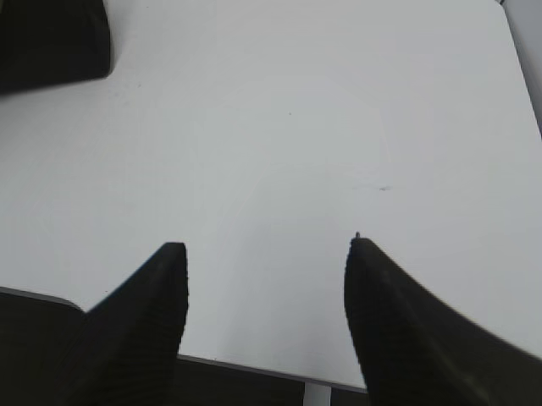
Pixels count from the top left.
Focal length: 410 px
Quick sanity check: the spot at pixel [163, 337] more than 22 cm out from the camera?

No.

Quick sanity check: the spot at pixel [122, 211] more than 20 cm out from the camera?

Yes.

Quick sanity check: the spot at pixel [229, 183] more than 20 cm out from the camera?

Yes.

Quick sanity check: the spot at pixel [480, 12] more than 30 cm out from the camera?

Yes.

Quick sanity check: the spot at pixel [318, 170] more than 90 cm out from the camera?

No.

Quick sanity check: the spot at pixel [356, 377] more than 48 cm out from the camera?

No.

